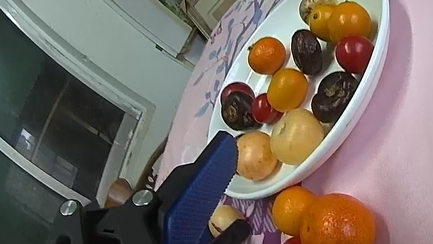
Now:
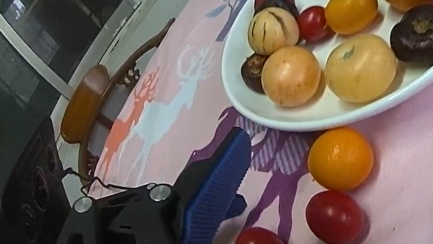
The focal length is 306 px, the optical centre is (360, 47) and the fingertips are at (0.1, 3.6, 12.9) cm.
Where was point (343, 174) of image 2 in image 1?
[296, 221]
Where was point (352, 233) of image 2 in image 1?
out of view
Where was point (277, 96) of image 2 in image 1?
[247, 174]
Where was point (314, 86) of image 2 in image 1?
[272, 159]
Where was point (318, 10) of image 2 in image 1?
[264, 97]
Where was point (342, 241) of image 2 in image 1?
out of view
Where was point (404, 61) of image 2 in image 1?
[325, 123]
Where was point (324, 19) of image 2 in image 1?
[268, 103]
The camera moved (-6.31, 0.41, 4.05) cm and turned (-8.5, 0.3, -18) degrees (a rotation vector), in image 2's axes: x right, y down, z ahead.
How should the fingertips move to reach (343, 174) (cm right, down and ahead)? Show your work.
Match in image 1: (296, 221)
Lens distortion: too large to triangulate
Depth by eye ~ 14.8 cm
Right of the camera ~ -0.9 cm
Down from the camera ~ 6.5 cm
Offset = (right, down, depth) - fingertips = (-0.9, 6.5, 14.8) - (0.1, 3.6, 12.9) = (-1.0, 2.9, 1.9) cm
Would the fingertips close on that exact spot? no
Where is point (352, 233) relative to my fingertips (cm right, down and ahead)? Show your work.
Match in image 1: out of view, so can't triangulate
Depth by eye ~ 13.2 cm
Right of the camera ~ -0.4 cm
Down from the camera ~ 9.2 cm
Offset = (right, down, depth) - fingertips = (-0.4, 9.2, 13.2) - (0.1, 3.6, 12.9) = (-0.5, 5.6, 0.3) cm
Would the fingertips close on that exact spot? no
